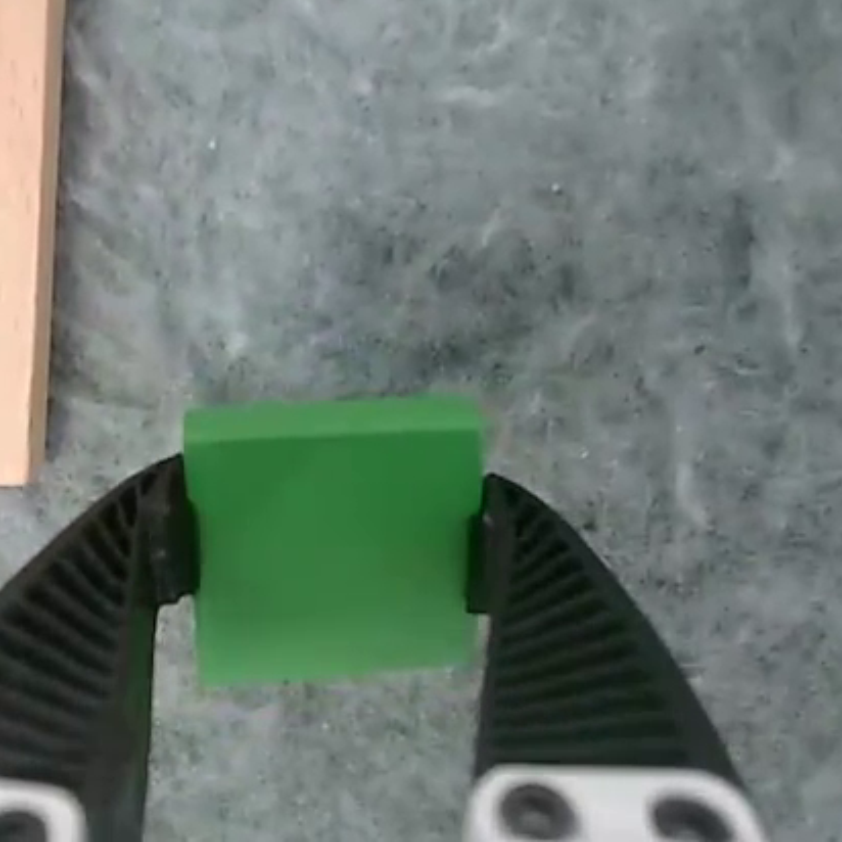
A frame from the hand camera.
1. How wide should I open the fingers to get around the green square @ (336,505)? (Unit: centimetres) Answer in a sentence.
The width across the green square @ (336,505) works out to 3.6 cm.
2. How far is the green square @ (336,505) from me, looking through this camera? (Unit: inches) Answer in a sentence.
The green square @ (336,505) appears at a camera distance of 4.9 in.
